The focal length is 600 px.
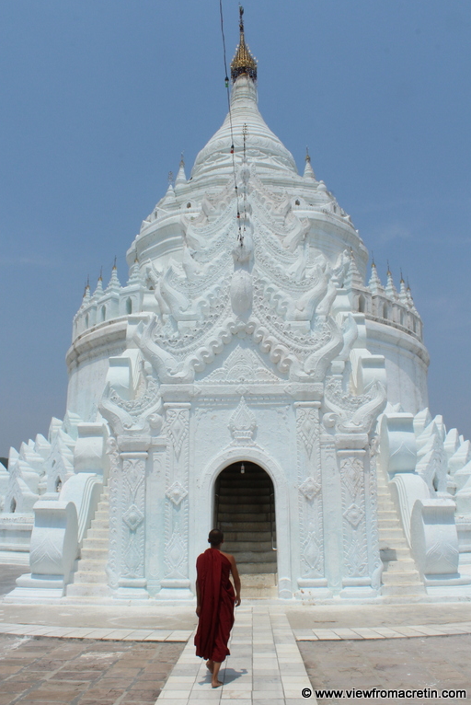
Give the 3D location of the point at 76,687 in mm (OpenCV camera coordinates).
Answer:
(-1507, 3183, 5726)

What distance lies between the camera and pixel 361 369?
13.2 metres

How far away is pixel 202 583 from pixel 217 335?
18.7 ft

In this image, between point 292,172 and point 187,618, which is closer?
point 187,618

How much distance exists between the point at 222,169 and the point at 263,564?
18.6 metres

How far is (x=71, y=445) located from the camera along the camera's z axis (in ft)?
64.8

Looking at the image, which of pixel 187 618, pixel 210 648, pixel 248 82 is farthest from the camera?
pixel 248 82

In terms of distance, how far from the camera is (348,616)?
8.98m

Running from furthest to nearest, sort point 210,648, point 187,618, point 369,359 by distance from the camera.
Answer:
1. point 369,359
2. point 187,618
3. point 210,648

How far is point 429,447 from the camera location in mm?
17863

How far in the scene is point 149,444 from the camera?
10640 millimetres

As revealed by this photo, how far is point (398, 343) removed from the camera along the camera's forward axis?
24145mm

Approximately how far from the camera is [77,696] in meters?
5.49

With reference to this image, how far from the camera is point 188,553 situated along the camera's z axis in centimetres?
1016

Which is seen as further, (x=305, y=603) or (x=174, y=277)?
(x=174, y=277)

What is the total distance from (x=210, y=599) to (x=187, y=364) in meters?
5.51

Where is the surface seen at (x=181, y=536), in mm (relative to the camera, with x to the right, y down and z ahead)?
(-916, 3122, 10234)

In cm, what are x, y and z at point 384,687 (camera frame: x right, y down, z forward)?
(140, 315, 566)

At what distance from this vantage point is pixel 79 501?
11.7 meters

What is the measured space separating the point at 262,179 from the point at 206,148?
21.0ft

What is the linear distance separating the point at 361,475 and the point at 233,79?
32.8 metres

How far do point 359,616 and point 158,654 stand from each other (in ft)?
11.6

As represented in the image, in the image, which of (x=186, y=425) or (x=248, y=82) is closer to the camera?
(x=186, y=425)
